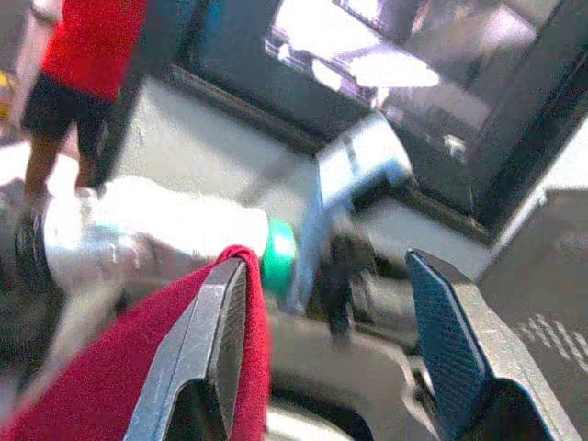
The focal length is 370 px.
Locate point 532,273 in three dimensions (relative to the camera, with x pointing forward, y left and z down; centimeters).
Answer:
(40.3, -25.9, 6.2)

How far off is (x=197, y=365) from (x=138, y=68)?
53.7 cm

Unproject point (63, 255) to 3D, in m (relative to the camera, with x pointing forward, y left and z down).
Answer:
(0.224, 0.139, 0.024)

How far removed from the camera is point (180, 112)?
1.744 ft

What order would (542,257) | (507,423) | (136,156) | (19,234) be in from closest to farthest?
(507,423)
(19,234)
(542,257)
(136,156)

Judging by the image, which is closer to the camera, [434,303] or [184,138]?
[434,303]

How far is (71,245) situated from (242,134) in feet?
1.162

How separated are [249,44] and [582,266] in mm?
500

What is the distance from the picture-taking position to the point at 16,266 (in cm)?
22.4

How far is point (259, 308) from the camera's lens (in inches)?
4.14

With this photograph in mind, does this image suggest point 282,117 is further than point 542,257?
Yes

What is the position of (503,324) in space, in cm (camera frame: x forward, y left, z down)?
(7.5, -4.2, 2.2)

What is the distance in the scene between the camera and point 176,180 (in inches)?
21.73

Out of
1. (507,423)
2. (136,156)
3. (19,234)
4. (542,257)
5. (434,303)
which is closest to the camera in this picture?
(507,423)

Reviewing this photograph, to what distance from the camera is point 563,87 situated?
61.1 cm

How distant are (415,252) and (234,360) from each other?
62mm

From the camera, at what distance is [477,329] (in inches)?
2.86

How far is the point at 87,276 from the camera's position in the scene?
230 millimetres

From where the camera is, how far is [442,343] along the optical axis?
0.276 ft

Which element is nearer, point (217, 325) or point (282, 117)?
point (217, 325)

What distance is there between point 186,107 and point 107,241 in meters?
0.353

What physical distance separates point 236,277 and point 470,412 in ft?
0.187

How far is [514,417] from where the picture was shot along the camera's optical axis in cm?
6.4
